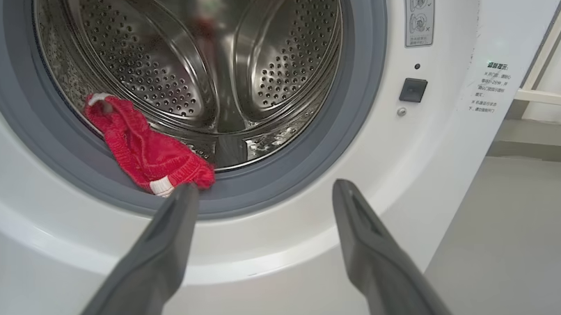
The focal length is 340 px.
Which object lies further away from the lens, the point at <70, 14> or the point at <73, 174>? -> the point at <70, 14>
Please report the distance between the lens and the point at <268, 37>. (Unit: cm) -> ~61.8 cm
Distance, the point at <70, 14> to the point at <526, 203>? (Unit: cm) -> ~134.6 cm
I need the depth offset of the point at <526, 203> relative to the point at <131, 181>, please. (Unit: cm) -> ~74.2 cm
